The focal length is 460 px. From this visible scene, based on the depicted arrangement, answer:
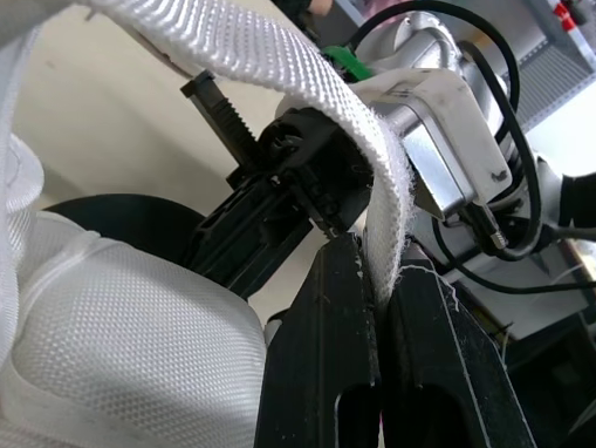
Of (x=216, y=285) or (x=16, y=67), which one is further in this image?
(x=216, y=285)

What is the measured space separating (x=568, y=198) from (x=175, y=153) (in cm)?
28.5

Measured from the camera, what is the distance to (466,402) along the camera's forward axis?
56 mm

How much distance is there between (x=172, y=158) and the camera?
26.4 centimetres

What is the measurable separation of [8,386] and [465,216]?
0.140 m

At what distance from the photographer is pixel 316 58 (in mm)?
67

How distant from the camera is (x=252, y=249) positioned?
0.556 feet

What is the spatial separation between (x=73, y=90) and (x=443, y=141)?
0.192 m

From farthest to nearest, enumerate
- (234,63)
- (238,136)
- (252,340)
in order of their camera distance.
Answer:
(238,136) → (252,340) → (234,63)

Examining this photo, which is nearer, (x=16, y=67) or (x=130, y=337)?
(x=16, y=67)

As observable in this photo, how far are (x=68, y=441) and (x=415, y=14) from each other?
0.208 m

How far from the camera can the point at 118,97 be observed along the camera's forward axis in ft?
0.853

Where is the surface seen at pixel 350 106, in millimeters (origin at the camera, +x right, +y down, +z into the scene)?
(8, -17, 66)

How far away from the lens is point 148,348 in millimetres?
107

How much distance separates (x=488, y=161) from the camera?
0.137m

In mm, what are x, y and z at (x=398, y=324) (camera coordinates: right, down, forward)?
(14, 14, 65)

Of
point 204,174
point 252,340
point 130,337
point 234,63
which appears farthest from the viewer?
point 204,174

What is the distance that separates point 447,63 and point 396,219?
0.538 ft

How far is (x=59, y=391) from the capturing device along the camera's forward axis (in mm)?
90

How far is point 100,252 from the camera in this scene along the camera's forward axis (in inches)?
4.94

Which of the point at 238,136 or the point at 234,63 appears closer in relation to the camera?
the point at 234,63

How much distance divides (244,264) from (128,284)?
5.3 centimetres

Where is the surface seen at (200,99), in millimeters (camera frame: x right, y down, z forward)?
(-37, -48, 178)
